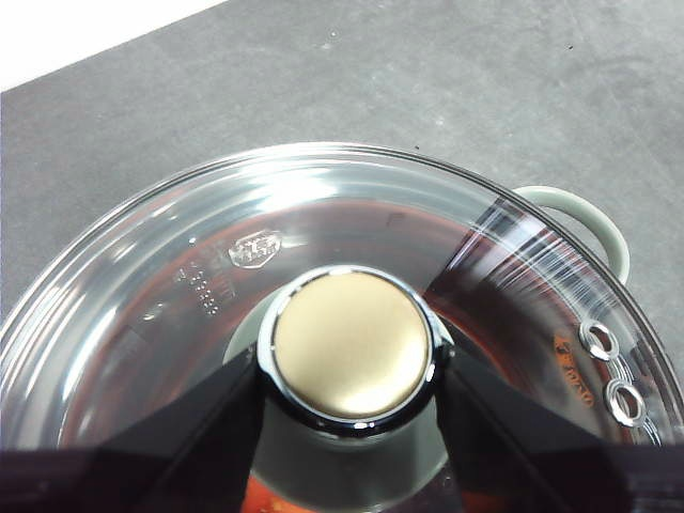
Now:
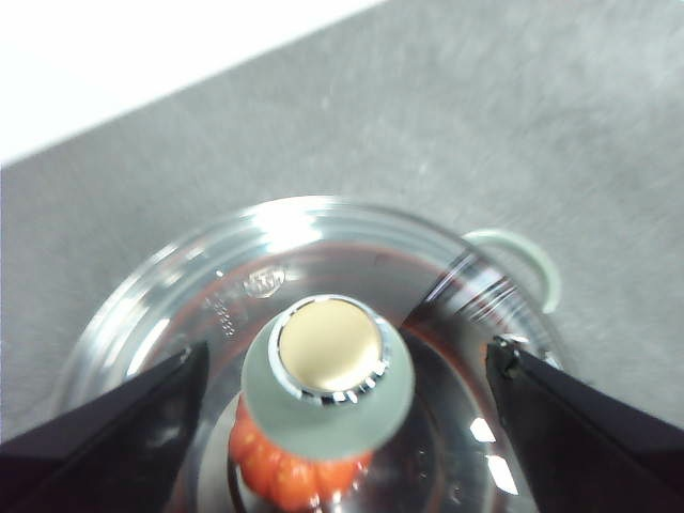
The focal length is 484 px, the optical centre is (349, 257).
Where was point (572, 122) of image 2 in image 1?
[608, 71]
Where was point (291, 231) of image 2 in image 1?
[290, 185]
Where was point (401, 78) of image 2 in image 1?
[413, 19]
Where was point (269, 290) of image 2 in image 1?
[262, 258]
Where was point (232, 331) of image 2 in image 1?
[215, 310]
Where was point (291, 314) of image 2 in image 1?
[292, 294]
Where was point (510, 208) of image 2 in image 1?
[541, 168]
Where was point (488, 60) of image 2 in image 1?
[512, 1]
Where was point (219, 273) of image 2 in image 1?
[193, 239]
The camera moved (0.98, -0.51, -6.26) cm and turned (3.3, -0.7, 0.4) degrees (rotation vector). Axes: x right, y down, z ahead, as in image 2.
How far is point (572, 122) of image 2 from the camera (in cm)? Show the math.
Same point in image 1: (608, 71)
Lens distortion: small
Corrected for the turn = (608, 71) rotated by (-3.3, 0.7, -0.4) degrees = (609, 99)
Parallax in x = 609 − 572 = 37 px
Pixels from centre = 609 − 349 = 260 px
Depth = (focal length × move right − pixels from centre × move ahead) ÷ parallax = (484 × 0.98 − 260 × (-6.26)) ÷ 37 = (474.32 − (-1627.6)) ÷ 37 = 2101.92 ÷ 37 = 56.8 cm
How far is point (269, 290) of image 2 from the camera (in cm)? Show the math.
Same point in image 1: (262, 258)
Lens distortion: small
Corrected for the turn = (262, 258) rotated by (-3.3, 0.7, -0.4) degrees = (268, 286)
Parallax in y = 286 − 290 = -4 px, too small to triangulate
Depth by eye ≈ 29.5 cm
